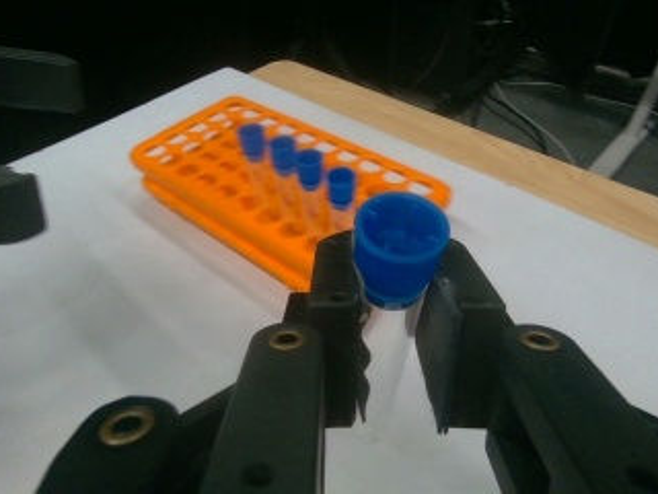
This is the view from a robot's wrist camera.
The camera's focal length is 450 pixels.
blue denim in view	No.
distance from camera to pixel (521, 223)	14in.
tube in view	Yes.
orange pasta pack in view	No.
